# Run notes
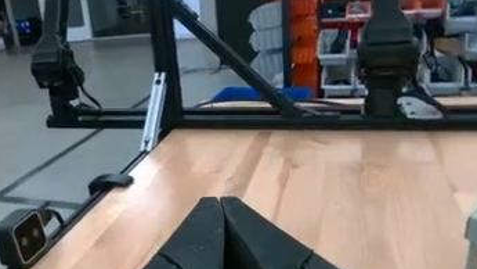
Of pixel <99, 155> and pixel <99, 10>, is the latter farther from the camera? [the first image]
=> yes
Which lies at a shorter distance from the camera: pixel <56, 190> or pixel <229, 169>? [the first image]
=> pixel <229, 169>
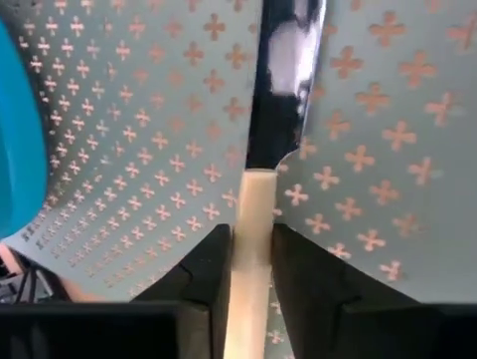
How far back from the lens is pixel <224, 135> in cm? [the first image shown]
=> 78 cm
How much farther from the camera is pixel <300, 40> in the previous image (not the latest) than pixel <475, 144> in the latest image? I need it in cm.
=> 264 cm
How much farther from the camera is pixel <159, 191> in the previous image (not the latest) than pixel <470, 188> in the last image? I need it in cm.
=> 51 cm
